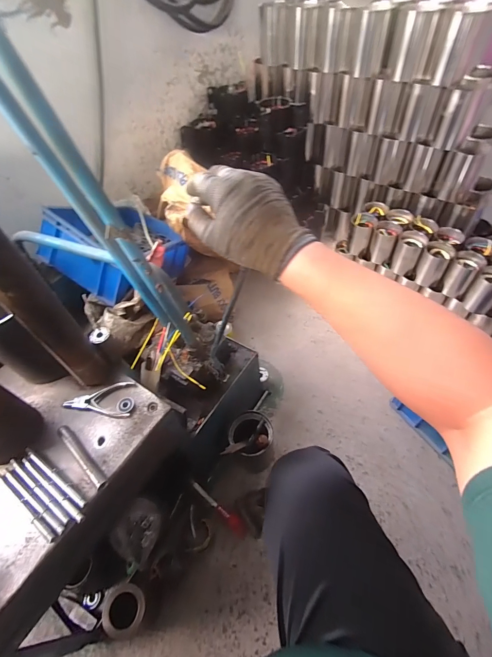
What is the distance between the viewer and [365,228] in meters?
1.191

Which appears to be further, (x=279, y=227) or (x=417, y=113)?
(x=417, y=113)

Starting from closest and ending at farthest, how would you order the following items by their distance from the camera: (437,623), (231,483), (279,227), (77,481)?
(279,227)
(437,623)
(77,481)
(231,483)

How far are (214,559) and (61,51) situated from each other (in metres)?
1.402

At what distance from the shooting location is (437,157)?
1093 mm

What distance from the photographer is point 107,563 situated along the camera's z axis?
796 mm

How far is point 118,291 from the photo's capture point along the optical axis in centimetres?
84.0

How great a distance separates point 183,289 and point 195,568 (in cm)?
80.7

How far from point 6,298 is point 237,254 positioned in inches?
13.23

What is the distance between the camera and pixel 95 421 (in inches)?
23.72

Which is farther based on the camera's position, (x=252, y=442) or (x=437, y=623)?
(x=252, y=442)

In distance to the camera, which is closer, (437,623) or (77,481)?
(437,623)

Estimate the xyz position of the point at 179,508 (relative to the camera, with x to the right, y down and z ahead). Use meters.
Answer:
(-0.179, 0.485, 0.865)

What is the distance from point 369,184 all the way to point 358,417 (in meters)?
0.910

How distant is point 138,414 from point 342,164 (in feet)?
4.051

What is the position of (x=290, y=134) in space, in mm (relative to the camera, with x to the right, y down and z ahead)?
(169, -740, 1224)

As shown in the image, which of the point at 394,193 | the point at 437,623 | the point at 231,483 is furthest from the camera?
the point at 394,193

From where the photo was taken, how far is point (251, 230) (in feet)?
1.093

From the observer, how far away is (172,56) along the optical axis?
3.767 feet

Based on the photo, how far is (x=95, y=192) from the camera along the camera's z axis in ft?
1.598

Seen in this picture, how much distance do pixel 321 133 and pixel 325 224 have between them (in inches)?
14.77

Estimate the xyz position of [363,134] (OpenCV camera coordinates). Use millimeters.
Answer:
(431, -709, 1176)

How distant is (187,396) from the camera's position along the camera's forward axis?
803 mm
